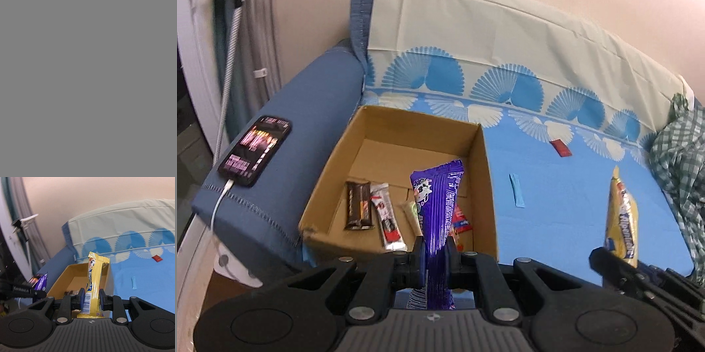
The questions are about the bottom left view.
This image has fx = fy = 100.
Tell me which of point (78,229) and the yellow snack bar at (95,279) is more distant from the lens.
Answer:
point (78,229)
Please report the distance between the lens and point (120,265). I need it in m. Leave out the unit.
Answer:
0.682
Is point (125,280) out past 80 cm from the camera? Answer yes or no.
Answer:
no
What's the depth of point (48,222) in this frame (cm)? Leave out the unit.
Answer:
104.0
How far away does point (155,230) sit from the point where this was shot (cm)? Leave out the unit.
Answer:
64.5
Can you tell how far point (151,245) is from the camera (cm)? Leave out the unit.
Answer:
70.3
